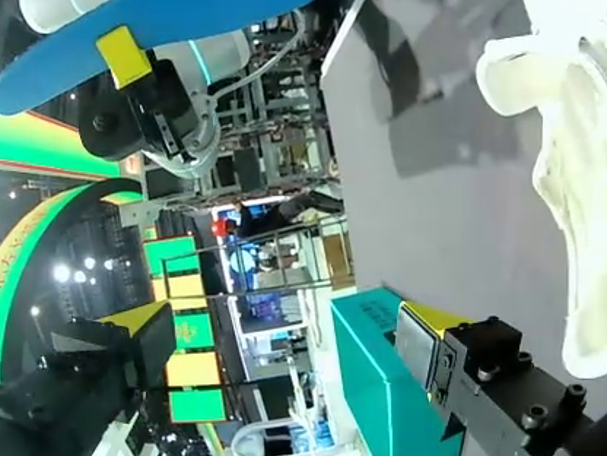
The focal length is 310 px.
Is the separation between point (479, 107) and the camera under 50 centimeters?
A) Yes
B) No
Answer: A
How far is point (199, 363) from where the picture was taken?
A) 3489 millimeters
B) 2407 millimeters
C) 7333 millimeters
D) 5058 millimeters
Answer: D
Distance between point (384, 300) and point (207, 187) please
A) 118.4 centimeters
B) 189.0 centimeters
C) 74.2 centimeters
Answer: B
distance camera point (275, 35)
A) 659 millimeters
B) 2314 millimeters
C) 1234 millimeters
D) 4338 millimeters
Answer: B
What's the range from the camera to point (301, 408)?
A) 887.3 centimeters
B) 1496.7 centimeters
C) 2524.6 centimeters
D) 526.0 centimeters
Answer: D
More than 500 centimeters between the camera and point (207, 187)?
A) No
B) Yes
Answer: A
